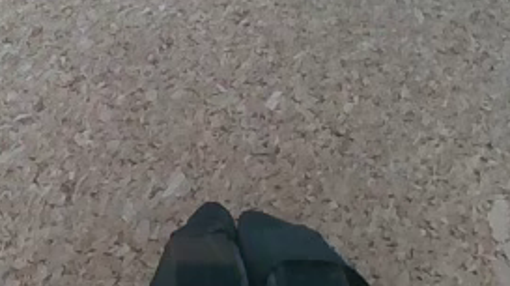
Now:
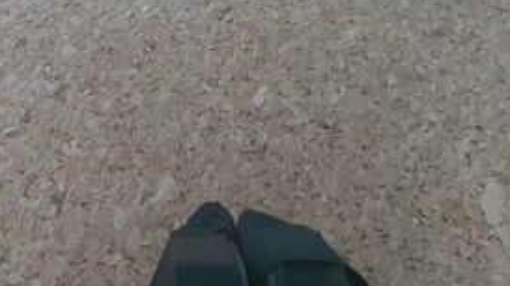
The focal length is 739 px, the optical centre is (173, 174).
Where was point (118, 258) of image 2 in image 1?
[126, 250]
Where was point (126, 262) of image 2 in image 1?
[133, 254]
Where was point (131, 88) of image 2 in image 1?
[146, 84]
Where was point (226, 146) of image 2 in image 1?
[238, 147]
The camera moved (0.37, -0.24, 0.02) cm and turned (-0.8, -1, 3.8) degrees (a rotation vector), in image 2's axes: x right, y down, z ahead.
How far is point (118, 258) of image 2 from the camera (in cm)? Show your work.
Match in image 1: (126, 250)
Lens distortion: small
Without the rotation = (126, 250) rotated by (0.8, 1, -3.8) degrees = (144, 242)
Disparity in x = 144 - 118 = 26 px
Pixels from centre = 144 - 173 = -29 px
Depth = (focal length * move right - pixels from centre * move ahead) / disparity = (739 * 0.37 - (-29) * 0.02) / 26 = (273.43 - (-0.58)) / 26 = 274.01 / 26 = 10.5 cm
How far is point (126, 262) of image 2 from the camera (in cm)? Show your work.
Match in image 1: (133, 254)
Lens distortion: small
Without the rotation = (133, 254) rotated by (0.8, 1, -3.8) degrees = (151, 246)
Disparity in x = 151 - 126 = 25 px
Pixels from centre = 151 - 173 = -22 px
Depth = (focal length * move right - pixels from centre * move ahead) / disparity = (739 * 0.37 - (-22) * 0.02) / 25 = (273.43 - (-0.44)) / 25 = 273.87 / 25 = 11.0 cm
